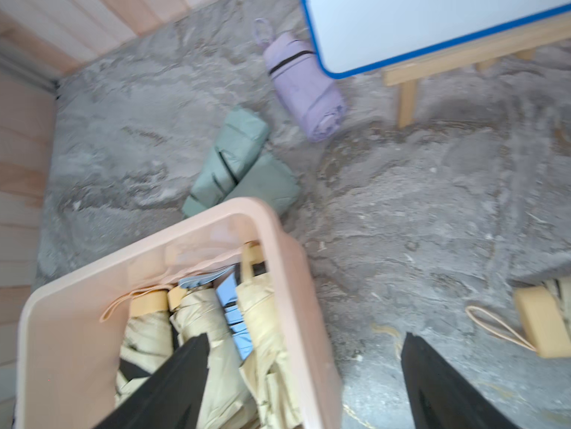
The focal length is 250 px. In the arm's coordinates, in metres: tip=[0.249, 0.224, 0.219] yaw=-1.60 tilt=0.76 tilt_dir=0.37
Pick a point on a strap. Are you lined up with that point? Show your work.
Strap: pixel (523, 342)
Spot straight below the gripper: (371, 295)
Offset right in the image ≈ 0.138 m
Offset up in the image ≈ -0.035 m
Image right, in the arm's axes = (cos(yaw), sin(yaw)) = (cos(-1.60), sin(-1.60)) = (-0.029, -1.000)
Image up, in the arm's axes = (-sin(yaw), cos(yaw)) = (1.000, -0.029)
Move = offset right * image right + offset up * image up = 0.138 * (-0.029, -1.000) + (-0.035) * (1.000, -0.029) = (-0.039, -0.137) m
Goal = tip + move = (0.249, 0.224) + (-0.039, -0.137) = (0.210, 0.087) m
Distance to move = sqrt((-0.039)^2 + (-0.137)^2) = 0.142 m
Lined up (within 0.02 m)? 0.142 >= 0.02, so no
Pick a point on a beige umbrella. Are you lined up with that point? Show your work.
Beige umbrella: pixel (266, 373)
Spot straight below the gripper: (371, 295)
Offset right in the image ≈ -0.084 m
Offset up in the image ≈ -0.057 m
Image right, in the arm's axes = (cos(yaw), sin(yaw)) = (cos(-1.60), sin(-1.60)) = (-0.029, -1.000)
Image up, in the arm's axes = (-sin(yaw), cos(yaw)) = (1.000, -0.029)
Move = offset right * image right + offset up * image up = -0.084 * (-0.029, -1.000) + (-0.057) * (1.000, -0.029) = (-0.055, 0.086) m
Goal = tip + move = (0.249, 0.224) + (-0.055, 0.086) = (0.194, 0.310) m
Distance to move = sqrt((-0.055)^2 + 0.086^2) = 0.102 m
Lined up (within 0.02 m)? 0.102 >= 0.02, so no
